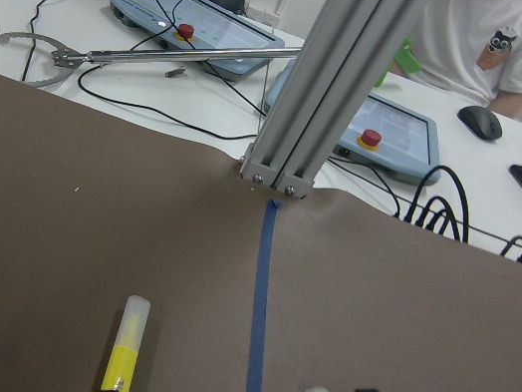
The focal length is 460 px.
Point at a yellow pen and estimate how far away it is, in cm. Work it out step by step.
Pixel: (118, 377)
Endpoints: (115, 341), (139, 349)
Size in the image = sqrt((139 - 115)^2 + (349 - 341)^2) = 25 px
True size ≈ 1.5 cm
Depth = focal length * true size / size in the image = 460 * 1.5 / 25 = 27.6 cm
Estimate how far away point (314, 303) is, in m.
0.355
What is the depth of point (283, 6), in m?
2.250
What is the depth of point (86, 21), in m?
0.814
